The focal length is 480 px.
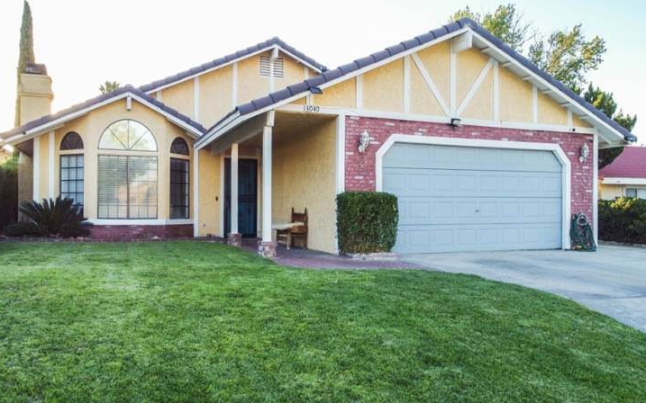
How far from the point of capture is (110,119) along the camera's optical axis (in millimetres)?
13155

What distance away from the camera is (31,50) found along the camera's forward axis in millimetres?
23120

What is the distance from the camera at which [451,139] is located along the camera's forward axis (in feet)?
37.5

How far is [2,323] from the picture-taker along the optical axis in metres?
4.31

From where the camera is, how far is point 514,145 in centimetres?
1210

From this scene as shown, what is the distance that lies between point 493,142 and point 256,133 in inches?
227

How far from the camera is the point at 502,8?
1312 inches

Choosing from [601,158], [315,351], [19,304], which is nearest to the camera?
[315,351]

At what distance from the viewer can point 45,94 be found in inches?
610

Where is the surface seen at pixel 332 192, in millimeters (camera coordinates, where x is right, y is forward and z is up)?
(197, 10598, 205)

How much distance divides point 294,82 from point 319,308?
12968mm

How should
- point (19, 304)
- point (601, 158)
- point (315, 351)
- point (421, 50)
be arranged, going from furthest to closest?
point (601, 158) > point (421, 50) > point (19, 304) > point (315, 351)

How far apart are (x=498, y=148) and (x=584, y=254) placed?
10.6 ft

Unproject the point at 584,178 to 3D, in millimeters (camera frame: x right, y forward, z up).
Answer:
(6895, 12802, 604)

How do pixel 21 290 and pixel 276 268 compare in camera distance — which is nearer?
pixel 21 290

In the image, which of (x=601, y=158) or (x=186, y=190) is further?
(x=601, y=158)

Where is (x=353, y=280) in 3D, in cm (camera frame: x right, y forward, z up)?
(42, 667, -109)

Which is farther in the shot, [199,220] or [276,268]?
[199,220]

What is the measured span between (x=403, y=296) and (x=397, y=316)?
2.72 feet

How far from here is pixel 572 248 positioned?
12.5 meters

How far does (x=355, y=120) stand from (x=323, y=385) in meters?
7.71

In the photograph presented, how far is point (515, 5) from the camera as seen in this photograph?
3331cm

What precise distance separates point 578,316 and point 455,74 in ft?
24.4
